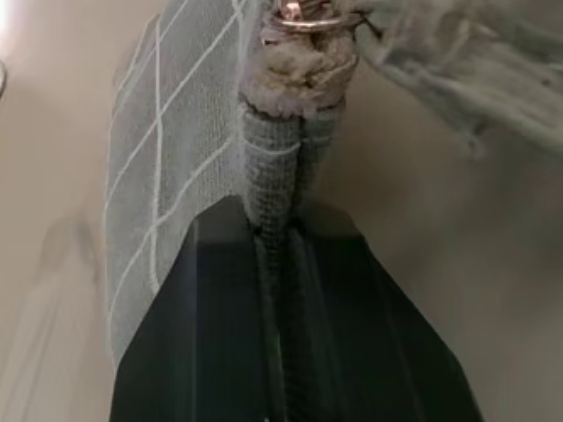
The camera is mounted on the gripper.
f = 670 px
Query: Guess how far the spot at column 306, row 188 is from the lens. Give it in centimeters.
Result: About 8.3 cm.
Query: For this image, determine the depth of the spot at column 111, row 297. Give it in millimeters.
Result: Depth: 156 mm.
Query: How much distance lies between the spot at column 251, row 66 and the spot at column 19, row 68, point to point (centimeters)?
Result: Around 35.3 cm.
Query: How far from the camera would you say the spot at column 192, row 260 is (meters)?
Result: It's about 0.074 m away.
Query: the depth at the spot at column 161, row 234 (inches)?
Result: Maybe 5.3 in.
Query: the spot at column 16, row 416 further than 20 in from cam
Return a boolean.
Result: false
